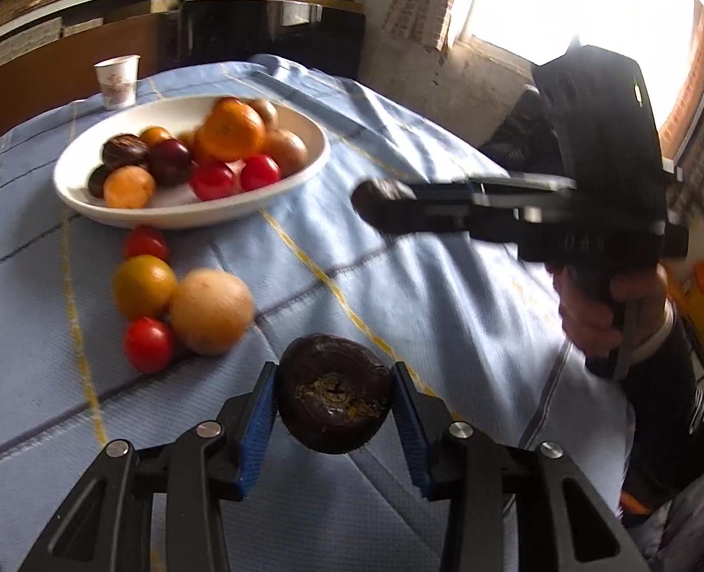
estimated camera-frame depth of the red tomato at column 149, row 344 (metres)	0.122
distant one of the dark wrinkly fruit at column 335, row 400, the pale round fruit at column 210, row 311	pale round fruit
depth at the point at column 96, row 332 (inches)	5.3
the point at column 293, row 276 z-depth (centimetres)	19.7
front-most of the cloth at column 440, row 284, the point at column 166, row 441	point at column 166, row 441
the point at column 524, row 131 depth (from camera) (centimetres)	102.6
